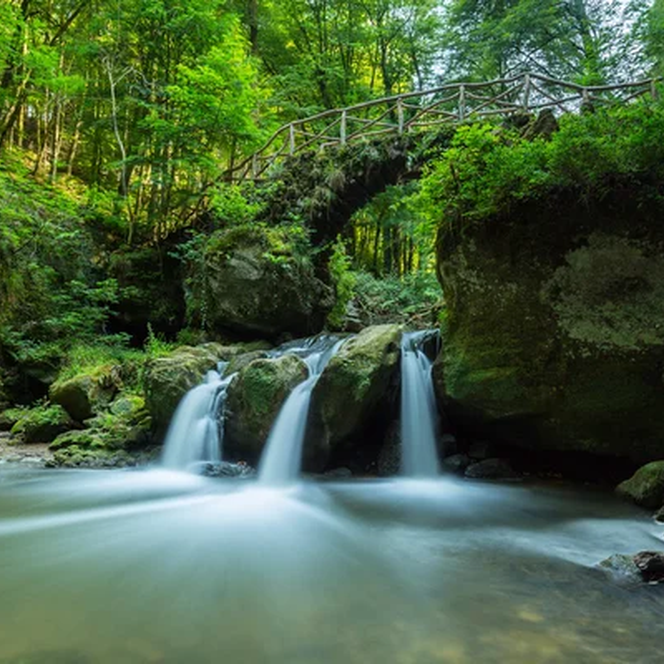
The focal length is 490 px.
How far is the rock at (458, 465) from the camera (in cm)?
652.3
